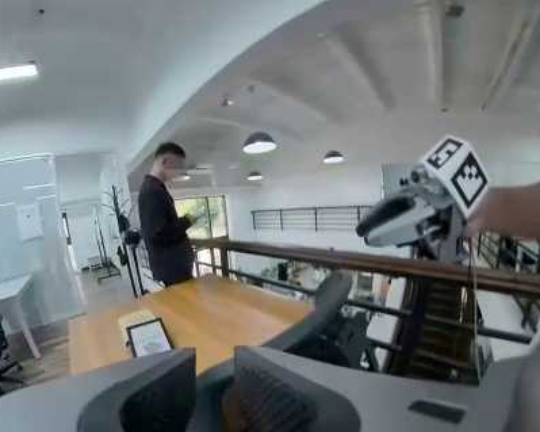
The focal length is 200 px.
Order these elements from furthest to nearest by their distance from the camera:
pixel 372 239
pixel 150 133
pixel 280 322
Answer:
pixel 150 133 > pixel 280 322 > pixel 372 239

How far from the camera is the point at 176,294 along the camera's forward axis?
1058 millimetres

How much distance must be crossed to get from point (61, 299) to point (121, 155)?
2438mm

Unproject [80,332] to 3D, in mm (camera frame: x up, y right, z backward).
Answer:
(-517, -845, -570)

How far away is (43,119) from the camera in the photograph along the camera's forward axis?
5.599 ft

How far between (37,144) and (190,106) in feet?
7.976

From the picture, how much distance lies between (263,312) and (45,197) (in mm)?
3163

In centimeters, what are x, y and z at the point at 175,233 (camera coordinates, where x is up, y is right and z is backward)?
(-9.9, -58.8, -118.1)

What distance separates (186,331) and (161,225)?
68.0cm

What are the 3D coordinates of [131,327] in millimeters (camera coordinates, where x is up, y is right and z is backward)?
(-430, -527, -596)

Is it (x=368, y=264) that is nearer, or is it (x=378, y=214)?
(x=378, y=214)

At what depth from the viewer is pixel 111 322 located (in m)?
0.689

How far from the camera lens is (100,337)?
0.566 m

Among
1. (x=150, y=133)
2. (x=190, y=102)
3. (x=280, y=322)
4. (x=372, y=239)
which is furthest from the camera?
(x=150, y=133)

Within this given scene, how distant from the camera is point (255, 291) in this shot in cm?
111.5

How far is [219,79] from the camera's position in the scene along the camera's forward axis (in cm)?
131.4

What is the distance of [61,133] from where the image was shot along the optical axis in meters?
1.934

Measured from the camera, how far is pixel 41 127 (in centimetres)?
168.7

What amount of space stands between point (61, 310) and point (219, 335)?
3017 millimetres

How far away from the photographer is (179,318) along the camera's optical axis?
795 mm

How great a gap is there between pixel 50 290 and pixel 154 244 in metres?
2.447
